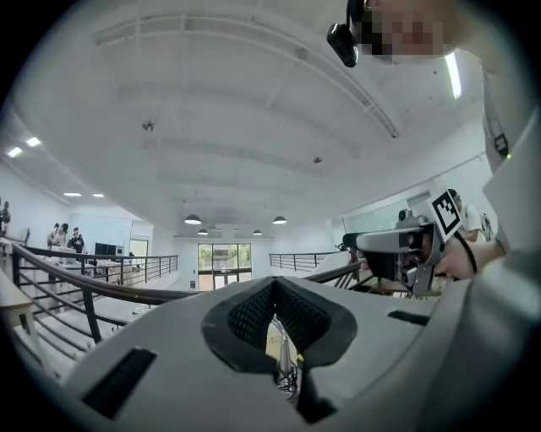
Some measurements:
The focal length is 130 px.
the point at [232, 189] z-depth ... 4.77 metres
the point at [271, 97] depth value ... 1.82 metres
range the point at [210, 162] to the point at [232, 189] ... 1.51 metres
